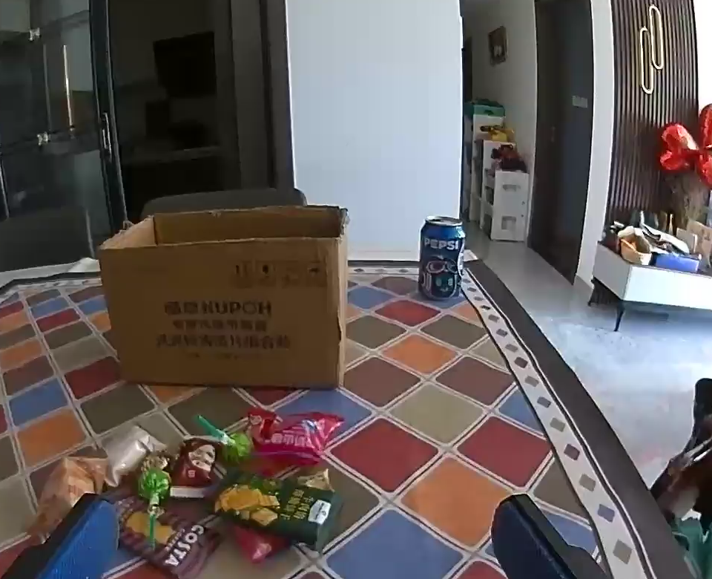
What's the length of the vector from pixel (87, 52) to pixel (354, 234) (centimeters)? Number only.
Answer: 134.0
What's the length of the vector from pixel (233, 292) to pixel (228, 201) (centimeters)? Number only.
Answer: 59.2
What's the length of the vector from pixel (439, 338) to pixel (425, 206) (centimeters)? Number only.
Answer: 116.9
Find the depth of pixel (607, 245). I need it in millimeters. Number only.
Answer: 2305
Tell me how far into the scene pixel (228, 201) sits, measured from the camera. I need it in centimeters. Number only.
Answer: 92.6
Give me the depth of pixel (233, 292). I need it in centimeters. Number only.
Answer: 38.8
